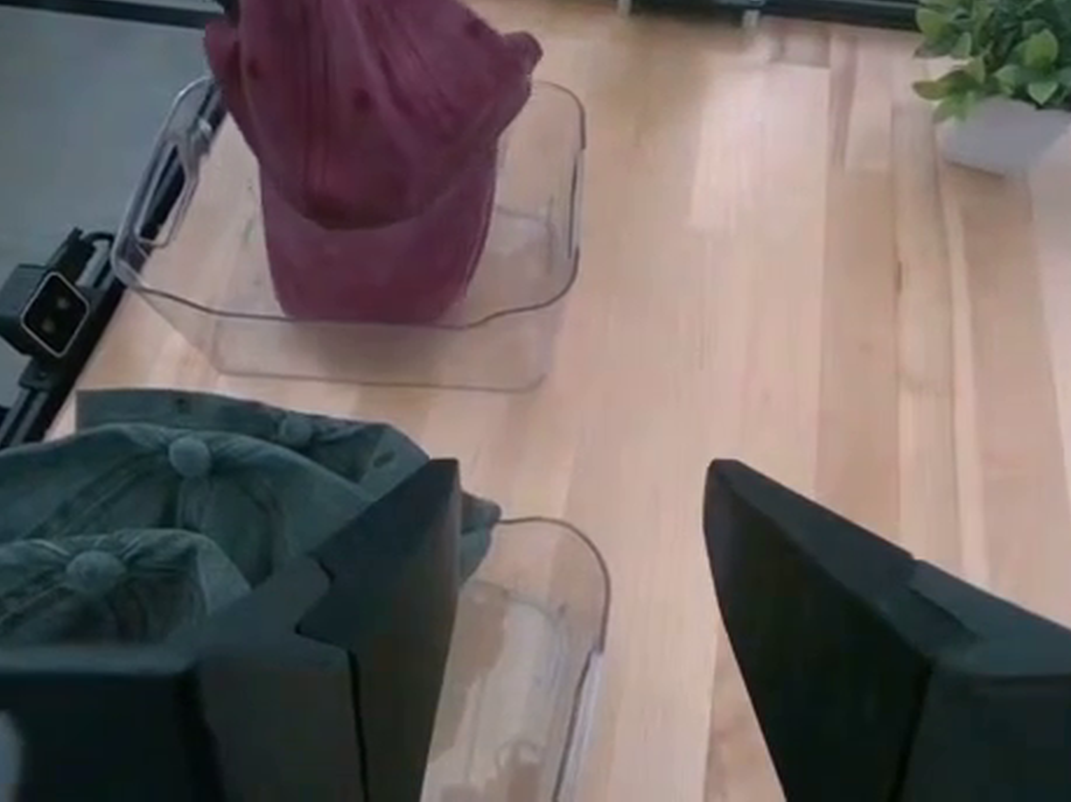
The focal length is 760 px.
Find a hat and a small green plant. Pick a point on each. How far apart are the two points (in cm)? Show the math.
Hat: at (334, 45), depth ≈ 36.8 cm
Small green plant: at (1060, 31), depth ≈ 44.0 cm
Difference across the image ≈ 41.4 cm
Depth difference = 44.0 - 36.8 = 7.2 cm
Total distance = √(difference across the image² + depth difference²) = √(41.4² + 7.2²) = 42.0 cm
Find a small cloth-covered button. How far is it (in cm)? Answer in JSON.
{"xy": [96, 570], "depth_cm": 23.9}
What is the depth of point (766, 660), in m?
0.086
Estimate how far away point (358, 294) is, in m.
0.486
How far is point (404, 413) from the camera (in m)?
0.474
